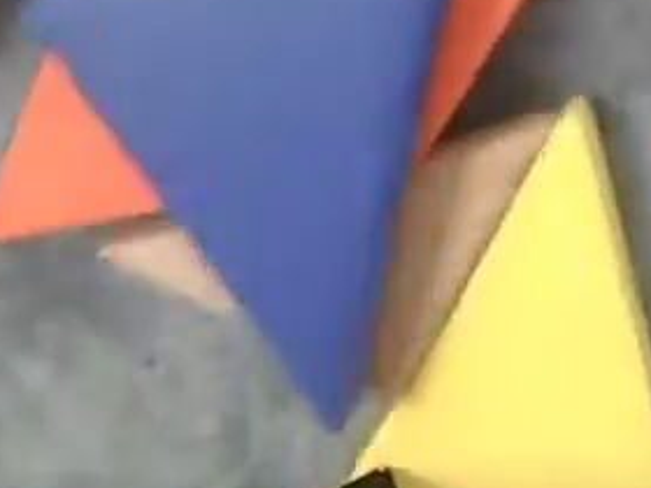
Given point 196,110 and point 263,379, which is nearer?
point 196,110

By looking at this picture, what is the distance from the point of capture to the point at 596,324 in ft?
0.349

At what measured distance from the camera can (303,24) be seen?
0.293ft

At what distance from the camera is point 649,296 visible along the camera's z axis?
108 millimetres

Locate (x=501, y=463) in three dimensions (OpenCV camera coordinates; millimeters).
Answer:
(19, 24, 113)

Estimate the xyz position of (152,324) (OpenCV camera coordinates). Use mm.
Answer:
(-19, 9, 121)

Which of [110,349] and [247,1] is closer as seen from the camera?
[247,1]

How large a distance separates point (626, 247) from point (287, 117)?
37 millimetres

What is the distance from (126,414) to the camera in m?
0.127

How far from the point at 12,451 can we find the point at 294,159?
2.44 inches

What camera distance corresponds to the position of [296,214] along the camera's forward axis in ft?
0.314

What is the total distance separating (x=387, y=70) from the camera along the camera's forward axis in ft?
0.293

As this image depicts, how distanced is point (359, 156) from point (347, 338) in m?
0.018

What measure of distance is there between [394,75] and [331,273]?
0.019 metres

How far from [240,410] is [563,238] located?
0.044m

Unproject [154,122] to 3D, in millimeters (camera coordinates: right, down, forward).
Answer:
(-15, -10, 94)

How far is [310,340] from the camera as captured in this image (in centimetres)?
10.0

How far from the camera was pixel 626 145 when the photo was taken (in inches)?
4.01

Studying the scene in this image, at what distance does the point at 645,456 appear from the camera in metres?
0.112

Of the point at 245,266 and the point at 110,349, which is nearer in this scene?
the point at 245,266
